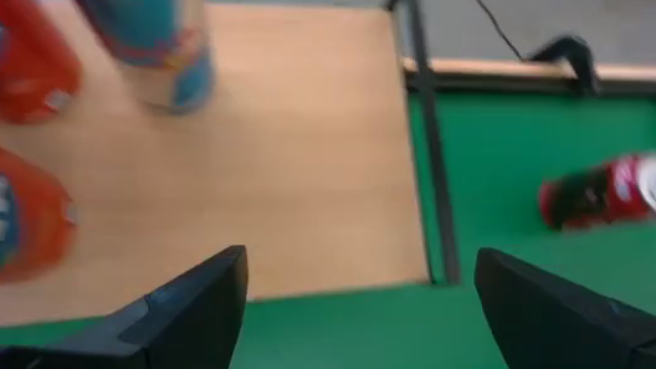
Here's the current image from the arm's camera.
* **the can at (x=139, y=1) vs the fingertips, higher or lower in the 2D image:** higher
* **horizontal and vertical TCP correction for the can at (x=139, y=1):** left: 7.7 cm; up: 7.1 cm
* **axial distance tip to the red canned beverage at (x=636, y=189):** 22.9 cm
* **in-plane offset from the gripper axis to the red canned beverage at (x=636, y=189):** right: 25.6 cm; down: 5.8 cm
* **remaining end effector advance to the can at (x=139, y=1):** 6.0 cm
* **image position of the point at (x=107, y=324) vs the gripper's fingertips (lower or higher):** lower
